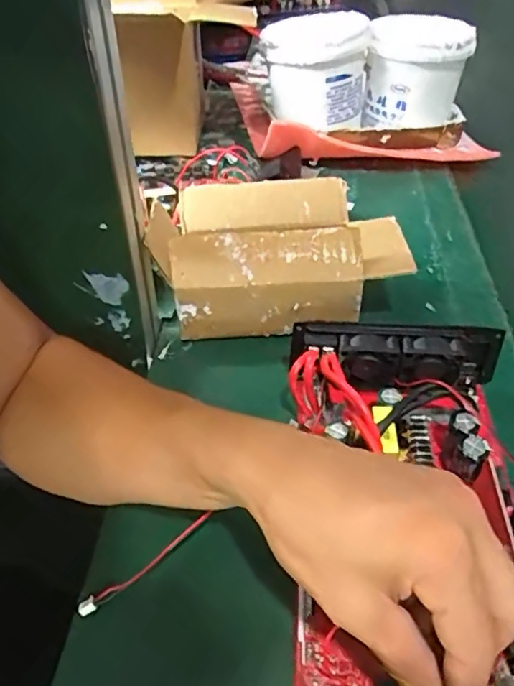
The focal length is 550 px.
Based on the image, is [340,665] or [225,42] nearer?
[340,665]

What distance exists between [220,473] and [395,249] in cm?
25.0

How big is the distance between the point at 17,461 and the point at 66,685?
136 millimetres

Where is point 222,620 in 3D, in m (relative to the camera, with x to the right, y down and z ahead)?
(-0.019, 0.151, 0.299)

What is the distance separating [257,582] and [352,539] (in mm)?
125

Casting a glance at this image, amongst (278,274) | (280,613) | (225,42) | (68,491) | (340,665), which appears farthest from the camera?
(225,42)

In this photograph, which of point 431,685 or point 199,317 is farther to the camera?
point 199,317

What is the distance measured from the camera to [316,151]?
0.643 m

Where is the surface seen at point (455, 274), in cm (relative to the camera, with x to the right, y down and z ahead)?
(18.0, -6.2, 49.9)

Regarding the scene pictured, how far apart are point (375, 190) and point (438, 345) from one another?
1.056ft

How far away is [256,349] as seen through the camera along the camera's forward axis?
0.442 metres

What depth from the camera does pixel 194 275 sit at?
410 mm

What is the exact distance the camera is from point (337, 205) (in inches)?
18.26

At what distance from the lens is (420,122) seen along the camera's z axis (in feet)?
2.175

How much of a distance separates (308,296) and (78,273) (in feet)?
0.553

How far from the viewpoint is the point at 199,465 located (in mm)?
264

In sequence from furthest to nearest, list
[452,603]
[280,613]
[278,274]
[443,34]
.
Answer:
[443,34]
[278,274]
[280,613]
[452,603]

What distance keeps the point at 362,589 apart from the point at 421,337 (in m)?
0.193

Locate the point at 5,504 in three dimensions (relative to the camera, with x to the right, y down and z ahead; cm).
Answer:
(-23.2, 14.9, 50.7)

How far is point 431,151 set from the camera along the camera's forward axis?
2.226 ft

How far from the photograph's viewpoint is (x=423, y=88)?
0.634 metres

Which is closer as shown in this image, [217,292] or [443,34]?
[217,292]

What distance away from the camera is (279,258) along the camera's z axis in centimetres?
41.0
